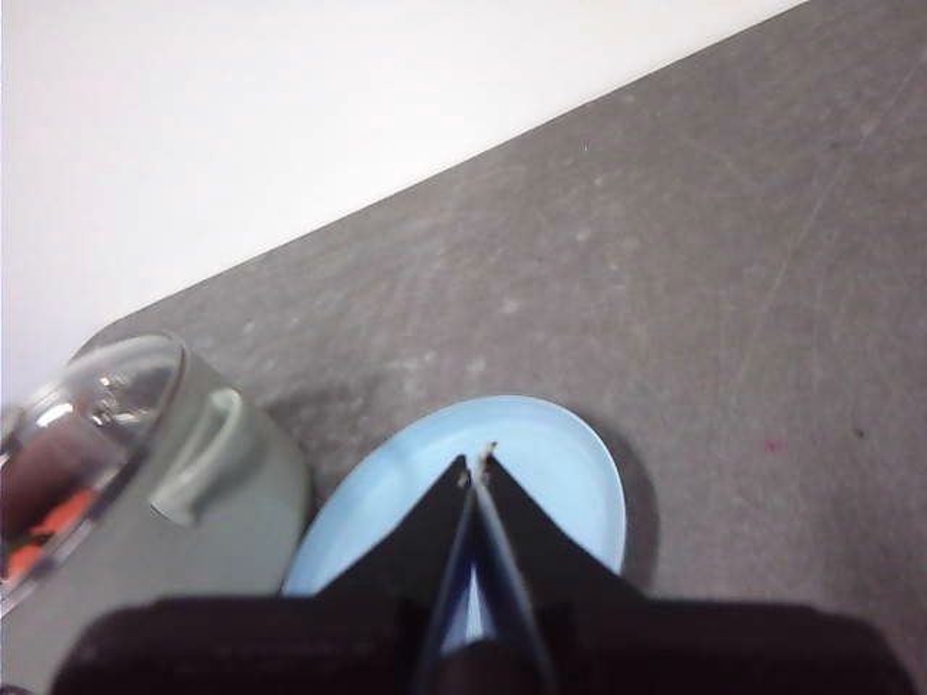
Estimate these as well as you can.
1. remaining end effector advance to the blue plate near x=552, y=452? Report lengths in cm. Answer in a sentence.
The gripper's remaining advance to be level with the blue plate is 21 centimeters.
2. What lateral offset do the fingertips have to make up to be aligned with the blue plate? Report lengths in cm. Answer in a sentence.
The off-center distance of the blue plate from the gripper centerline is 4 centimeters to the right.
